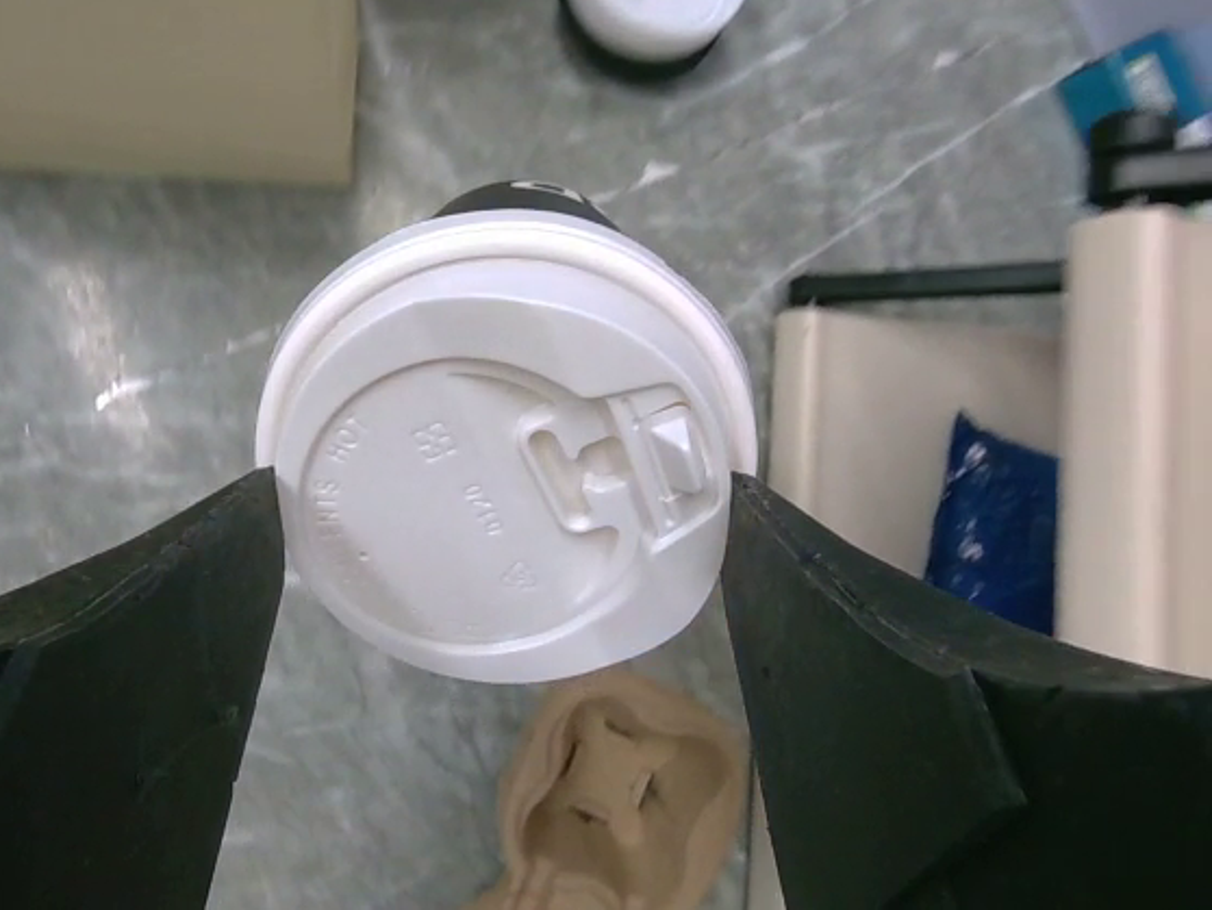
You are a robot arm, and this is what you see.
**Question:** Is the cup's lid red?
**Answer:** No, it's white.

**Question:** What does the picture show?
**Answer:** A gripper's dark jaws are around a lidded takeout cup above a grey marbled surface, with a brown molded carrier and a beige bin nearby.

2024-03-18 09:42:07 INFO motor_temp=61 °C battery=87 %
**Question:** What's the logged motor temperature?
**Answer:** 61 °C

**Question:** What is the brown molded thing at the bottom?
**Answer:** It looks like a cardboard cup carrier.

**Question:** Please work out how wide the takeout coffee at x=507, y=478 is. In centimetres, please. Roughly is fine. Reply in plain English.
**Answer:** The takeout coffee at x=507, y=478 is approximately 8 cm in width.

